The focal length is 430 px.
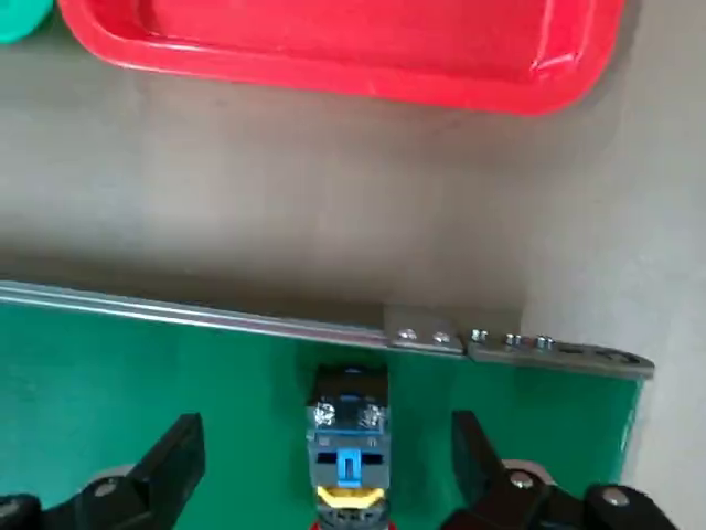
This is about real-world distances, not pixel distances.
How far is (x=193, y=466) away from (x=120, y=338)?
85 millimetres

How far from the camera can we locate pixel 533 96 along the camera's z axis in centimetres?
19.6

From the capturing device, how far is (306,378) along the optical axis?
0.187 meters

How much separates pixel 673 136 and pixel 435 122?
0.420 ft

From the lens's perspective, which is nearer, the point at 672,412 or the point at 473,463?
the point at 473,463

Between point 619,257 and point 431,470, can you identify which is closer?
point 431,470

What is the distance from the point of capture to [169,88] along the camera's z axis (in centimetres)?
23.4

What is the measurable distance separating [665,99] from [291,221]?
0.211 m

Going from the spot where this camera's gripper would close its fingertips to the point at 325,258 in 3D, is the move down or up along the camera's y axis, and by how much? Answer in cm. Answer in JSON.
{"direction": "up", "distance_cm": 5.9}

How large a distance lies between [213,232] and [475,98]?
15.7 centimetres

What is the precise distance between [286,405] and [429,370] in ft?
0.214

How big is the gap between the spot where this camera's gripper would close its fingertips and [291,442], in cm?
4.8

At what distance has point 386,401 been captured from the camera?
0.155m

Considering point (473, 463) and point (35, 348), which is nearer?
point (473, 463)

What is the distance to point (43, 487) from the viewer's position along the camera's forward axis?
0.201m

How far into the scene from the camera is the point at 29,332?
0.190 metres

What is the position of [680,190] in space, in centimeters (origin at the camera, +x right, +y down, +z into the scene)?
(17.8, -4.2, 23.2)

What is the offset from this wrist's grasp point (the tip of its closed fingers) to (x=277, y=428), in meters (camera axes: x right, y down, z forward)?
(-0.026, 0.018, 0.036)

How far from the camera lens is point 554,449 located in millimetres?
186

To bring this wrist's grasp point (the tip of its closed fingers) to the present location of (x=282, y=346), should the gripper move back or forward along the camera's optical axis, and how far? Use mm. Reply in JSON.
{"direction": "forward", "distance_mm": 31}

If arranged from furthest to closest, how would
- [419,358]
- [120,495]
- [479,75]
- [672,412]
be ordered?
[672,412]
[479,75]
[419,358]
[120,495]

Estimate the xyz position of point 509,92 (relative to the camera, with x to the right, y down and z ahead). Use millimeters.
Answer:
(71, -81, 196)

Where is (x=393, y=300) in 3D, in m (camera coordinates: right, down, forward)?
(0.022, 0.020, 0.248)

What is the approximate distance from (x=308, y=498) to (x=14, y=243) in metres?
0.224

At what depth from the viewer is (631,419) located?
0.184 m

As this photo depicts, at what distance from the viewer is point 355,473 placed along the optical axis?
0.502 feet

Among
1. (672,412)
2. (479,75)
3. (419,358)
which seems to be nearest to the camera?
(419,358)
